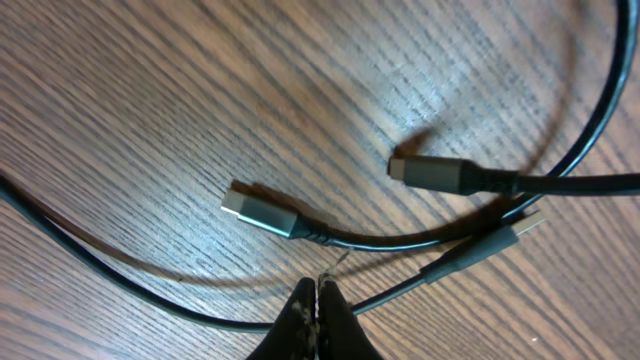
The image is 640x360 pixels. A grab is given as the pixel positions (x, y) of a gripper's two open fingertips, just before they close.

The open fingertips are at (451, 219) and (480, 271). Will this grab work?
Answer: Yes

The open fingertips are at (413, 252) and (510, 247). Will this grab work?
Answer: No

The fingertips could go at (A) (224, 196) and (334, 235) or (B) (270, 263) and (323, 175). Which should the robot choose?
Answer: B

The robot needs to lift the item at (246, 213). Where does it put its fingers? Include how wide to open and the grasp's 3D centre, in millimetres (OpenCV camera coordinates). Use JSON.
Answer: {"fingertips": [[264, 249], [292, 177]], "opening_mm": 33, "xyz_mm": [-17, 13, 126]}

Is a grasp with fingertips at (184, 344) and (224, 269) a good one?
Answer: Yes

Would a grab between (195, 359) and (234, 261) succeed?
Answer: Yes

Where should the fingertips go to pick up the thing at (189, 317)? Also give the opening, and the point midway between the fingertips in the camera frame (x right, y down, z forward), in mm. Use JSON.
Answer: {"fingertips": [[188, 333], [189, 280]], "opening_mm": 30, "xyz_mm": [-57, 55, 141]}

